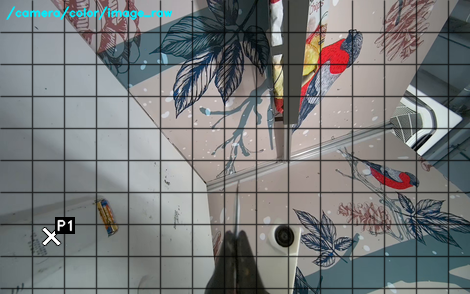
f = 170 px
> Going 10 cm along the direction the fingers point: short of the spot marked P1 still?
no
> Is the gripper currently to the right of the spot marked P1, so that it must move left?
yes
